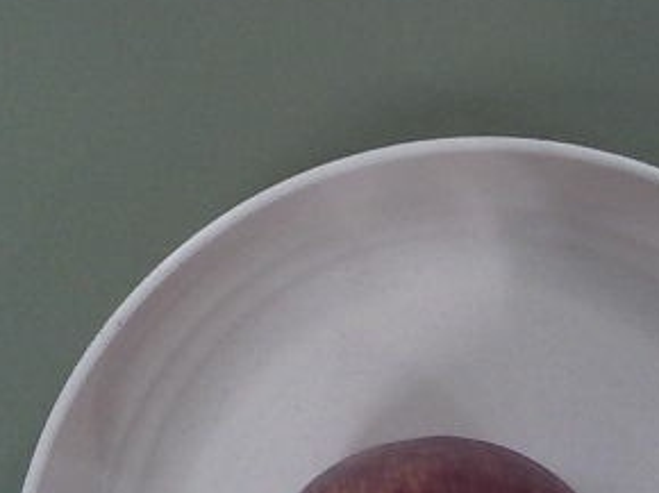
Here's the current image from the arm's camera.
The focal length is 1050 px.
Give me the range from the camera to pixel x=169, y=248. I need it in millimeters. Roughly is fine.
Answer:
251 millimetres
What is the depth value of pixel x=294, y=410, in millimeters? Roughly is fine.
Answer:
245 millimetres
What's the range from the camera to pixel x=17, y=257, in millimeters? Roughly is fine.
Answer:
252 millimetres
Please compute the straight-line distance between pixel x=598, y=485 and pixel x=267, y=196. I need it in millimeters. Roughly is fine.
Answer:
100 millimetres
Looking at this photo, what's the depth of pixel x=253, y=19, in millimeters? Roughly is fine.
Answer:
248 millimetres
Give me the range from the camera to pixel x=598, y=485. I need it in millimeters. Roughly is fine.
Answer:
243 millimetres
